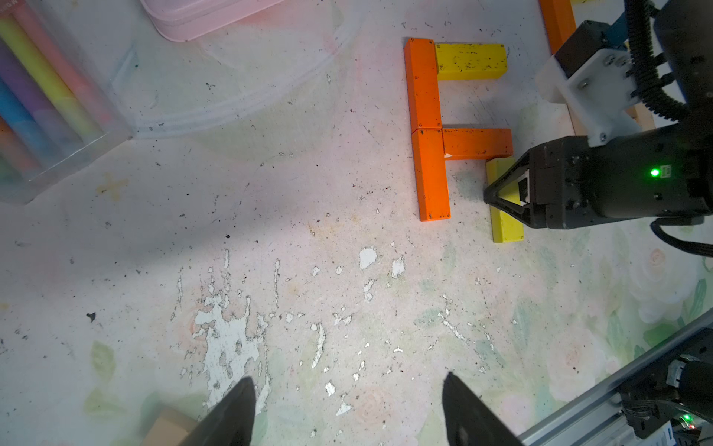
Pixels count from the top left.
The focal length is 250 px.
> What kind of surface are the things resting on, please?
A worn, pale surface with a faded floral pattern.
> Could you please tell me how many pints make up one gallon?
There are eight pints in one gallon.
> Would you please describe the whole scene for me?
A black robotic gripper reaches in from the right and holds a yellow block beside an arrangement of orange and yellow blocks on a worn, pale surface. A clear container of colourful sticks sits at the upper left, with part of a pink plastic item at the top. Two dark gripper fingers are visible at the bottom edge.
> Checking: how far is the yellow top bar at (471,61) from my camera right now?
27.2 centimeters
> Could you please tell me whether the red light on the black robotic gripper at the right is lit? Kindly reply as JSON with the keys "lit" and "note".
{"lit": true, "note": "The light on the gripper is lit, but it is green rather than red."}
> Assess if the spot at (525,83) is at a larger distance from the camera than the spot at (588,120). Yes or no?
yes
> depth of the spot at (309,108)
24.4 centimeters
